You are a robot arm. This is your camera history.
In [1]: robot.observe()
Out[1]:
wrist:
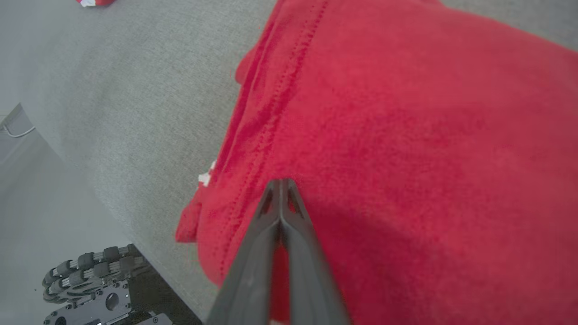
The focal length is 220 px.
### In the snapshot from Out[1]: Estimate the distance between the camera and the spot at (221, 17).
183 millimetres

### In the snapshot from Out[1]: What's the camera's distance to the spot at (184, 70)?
183 millimetres

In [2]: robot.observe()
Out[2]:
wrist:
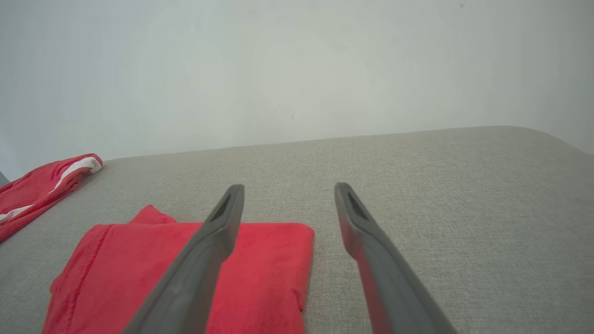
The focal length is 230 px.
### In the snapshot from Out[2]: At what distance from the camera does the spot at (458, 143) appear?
351 millimetres

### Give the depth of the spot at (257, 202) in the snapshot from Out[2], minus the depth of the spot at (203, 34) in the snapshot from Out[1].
96 millimetres

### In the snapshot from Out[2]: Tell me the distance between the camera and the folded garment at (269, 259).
182 millimetres

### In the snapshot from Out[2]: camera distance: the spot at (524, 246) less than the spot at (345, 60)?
Yes

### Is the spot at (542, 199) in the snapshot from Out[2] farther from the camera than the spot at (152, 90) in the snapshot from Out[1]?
Yes

